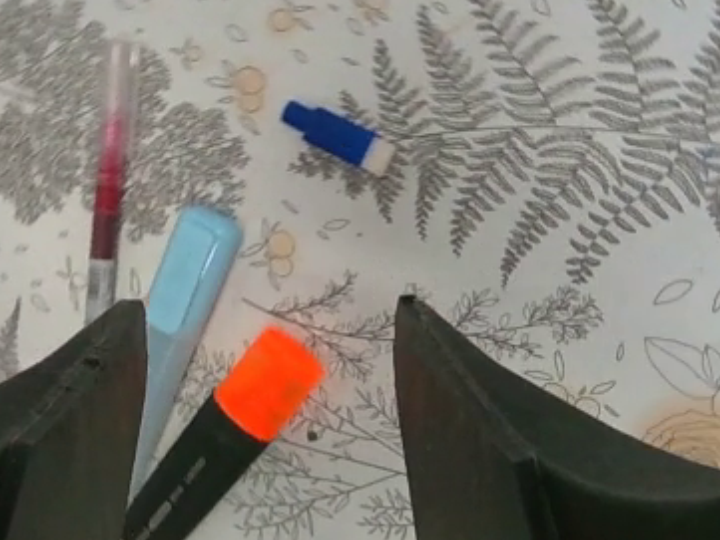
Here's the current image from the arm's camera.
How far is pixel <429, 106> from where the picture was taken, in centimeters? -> Approximately 26.3cm.
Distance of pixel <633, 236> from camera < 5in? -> No
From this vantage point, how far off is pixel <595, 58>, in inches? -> Close to 9.8in.
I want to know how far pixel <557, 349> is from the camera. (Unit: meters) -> I'd say 0.263m.
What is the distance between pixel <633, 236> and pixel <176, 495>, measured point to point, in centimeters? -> Looks like 18.1cm.
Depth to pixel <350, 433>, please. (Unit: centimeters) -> It's roughly 28.3cm from the lens.
